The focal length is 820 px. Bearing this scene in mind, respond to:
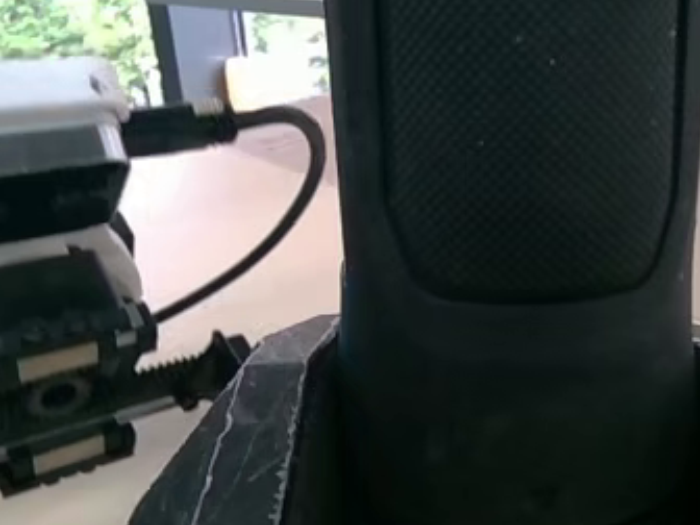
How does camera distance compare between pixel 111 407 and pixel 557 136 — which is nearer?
pixel 557 136

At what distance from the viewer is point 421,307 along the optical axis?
0.226 feet

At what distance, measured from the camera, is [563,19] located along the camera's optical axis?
6.1cm

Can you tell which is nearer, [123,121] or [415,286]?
[415,286]

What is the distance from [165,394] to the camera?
0.236 metres

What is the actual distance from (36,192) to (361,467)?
134mm

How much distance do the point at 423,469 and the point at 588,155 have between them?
0.104 feet

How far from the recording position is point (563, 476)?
2.78 inches

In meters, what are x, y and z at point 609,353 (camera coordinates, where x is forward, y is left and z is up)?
(0.068, -0.022, -0.008)

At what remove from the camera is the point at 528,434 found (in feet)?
0.229

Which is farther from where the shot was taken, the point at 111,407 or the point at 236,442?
the point at 111,407

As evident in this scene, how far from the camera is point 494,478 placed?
0.234 ft

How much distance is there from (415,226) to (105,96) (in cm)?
13.9

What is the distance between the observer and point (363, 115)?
66 mm

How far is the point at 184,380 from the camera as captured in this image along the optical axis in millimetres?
237

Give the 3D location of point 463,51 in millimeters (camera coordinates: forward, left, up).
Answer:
(62, -9, 16)

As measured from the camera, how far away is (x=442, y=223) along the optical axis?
6.6cm

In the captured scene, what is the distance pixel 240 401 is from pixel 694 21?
0.168ft

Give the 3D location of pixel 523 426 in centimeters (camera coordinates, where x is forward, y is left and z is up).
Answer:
(7.0, -1.5, -1.4)

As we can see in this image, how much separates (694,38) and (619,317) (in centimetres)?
2.4

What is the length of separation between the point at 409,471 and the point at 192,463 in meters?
0.019
